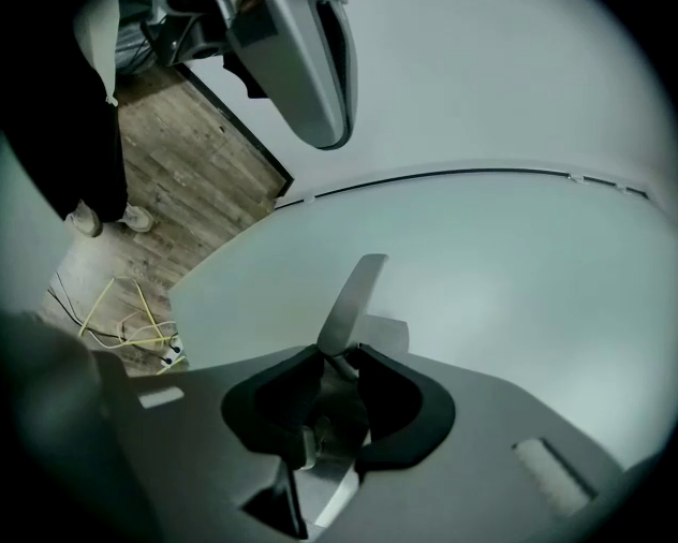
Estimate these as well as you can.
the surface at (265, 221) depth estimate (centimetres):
94
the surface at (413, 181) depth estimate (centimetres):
58
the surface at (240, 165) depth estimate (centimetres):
84
